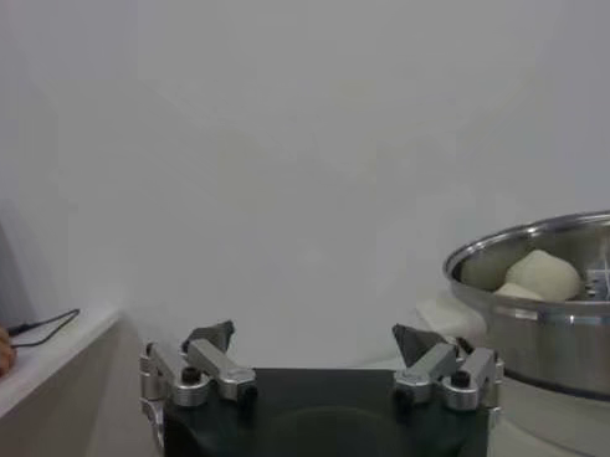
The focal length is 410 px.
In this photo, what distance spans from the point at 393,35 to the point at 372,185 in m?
0.24

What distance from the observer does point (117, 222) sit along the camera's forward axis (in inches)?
27.48

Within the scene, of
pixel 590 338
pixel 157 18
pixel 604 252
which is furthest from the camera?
pixel 157 18

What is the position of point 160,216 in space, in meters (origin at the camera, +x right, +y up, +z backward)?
(-0.247, 0.020, -0.697)

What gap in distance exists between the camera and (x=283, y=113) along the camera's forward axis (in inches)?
26.61

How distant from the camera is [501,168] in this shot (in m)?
0.68

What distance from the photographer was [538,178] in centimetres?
68.3

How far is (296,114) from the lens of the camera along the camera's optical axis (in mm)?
676

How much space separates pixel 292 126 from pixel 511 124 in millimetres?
359

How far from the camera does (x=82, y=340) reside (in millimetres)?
586

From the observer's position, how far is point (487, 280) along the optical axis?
1.594ft

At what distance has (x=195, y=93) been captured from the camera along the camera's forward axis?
67.2 centimetres

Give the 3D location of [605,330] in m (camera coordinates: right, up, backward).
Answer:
(0.203, -0.069, -0.276)

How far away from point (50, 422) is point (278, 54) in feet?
2.57

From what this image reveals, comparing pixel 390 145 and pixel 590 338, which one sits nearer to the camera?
pixel 590 338

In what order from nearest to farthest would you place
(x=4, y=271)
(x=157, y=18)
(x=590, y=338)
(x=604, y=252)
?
(x=590, y=338), (x=604, y=252), (x=157, y=18), (x=4, y=271)

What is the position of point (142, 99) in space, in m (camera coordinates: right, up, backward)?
(-0.271, 0.213, -0.674)

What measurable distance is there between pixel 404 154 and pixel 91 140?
52.7 centimetres

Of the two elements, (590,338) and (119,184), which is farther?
(119,184)

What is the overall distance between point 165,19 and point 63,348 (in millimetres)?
527

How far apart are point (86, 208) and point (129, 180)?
9.1 centimetres

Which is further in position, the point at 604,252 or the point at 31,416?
the point at 31,416

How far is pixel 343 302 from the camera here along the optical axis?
716 millimetres
